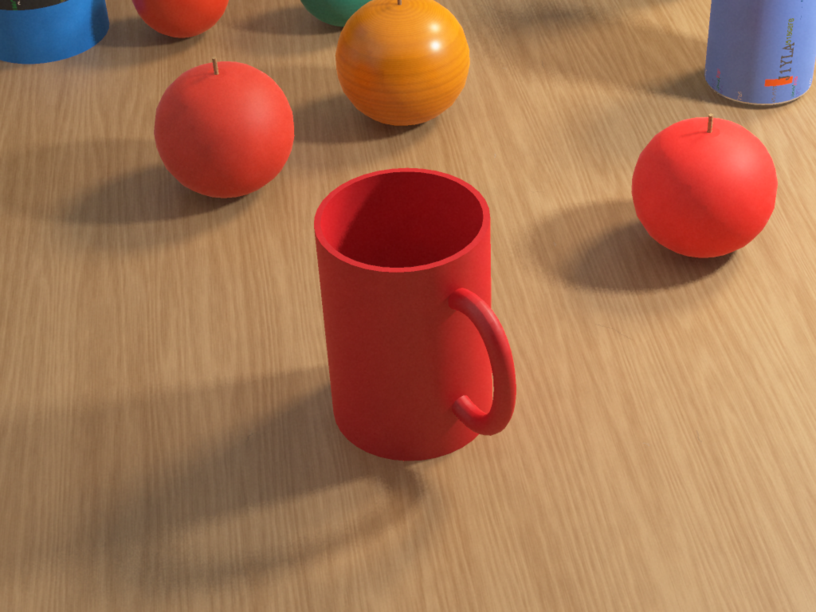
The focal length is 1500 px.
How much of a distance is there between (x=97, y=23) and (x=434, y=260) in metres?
0.410

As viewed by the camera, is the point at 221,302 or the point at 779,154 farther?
the point at 779,154

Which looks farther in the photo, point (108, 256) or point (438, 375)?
point (108, 256)

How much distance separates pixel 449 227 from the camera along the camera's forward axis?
0.695m

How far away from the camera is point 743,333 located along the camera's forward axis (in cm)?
75.7

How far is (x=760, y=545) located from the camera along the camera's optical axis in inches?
25.53

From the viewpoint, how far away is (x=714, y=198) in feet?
2.491

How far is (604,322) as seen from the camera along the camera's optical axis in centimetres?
76.8

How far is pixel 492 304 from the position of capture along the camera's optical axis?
2.569 ft

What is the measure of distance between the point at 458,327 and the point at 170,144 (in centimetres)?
25.4

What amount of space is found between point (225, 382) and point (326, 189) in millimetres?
170

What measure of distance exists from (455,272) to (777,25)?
34.7 cm

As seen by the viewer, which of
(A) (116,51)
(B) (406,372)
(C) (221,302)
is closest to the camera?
(B) (406,372)

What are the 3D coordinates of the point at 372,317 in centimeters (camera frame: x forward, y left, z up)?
(64.5, 1.5, -0.5)

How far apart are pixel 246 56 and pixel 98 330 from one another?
0.933 ft

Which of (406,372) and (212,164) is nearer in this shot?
(406,372)

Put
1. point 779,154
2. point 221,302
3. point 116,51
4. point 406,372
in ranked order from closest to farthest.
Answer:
point 406,372 < point 221,302 < point 779,154 < point 116,51

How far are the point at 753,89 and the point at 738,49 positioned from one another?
0.092ft

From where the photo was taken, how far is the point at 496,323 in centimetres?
62.9

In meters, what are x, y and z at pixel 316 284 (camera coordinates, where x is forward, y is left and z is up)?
(0.803, 0.049, 0.012)

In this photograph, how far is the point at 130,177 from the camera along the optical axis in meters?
0.890

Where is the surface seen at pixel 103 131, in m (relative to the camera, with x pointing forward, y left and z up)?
(0.931, 0.190, 0.109)

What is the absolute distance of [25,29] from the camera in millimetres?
984
